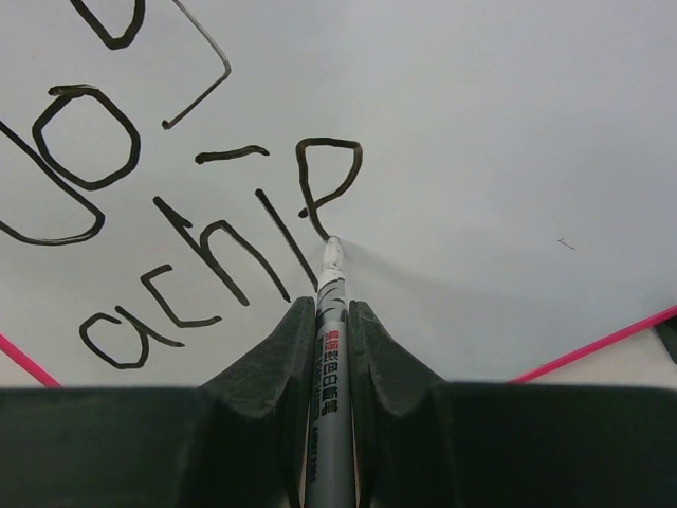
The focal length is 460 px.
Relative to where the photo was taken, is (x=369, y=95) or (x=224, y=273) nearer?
(x=369, y=95)

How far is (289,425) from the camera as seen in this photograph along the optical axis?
6.1 cm

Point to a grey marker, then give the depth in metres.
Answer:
(329, 349), 0.119 metres

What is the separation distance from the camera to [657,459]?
0.03 m

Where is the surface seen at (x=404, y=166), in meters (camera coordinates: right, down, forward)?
(0.026, -0.034, 0.178)

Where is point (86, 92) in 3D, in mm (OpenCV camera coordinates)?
(-84, -54, 152)

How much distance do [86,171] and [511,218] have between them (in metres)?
0.17

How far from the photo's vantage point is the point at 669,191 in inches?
7.65

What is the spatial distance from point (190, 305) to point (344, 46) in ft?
0.40

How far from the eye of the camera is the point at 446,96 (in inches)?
6.55

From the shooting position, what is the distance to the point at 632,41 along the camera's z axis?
0.16m

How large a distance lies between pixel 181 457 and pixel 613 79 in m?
0.20

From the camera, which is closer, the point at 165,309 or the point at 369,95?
the point at 369,95

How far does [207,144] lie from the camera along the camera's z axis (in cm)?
16.5

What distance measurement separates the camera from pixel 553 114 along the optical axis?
0.570 feet

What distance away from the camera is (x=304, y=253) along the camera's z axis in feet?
0.63

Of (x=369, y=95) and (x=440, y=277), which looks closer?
(x=369, y=95)

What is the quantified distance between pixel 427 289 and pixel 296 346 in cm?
11.7
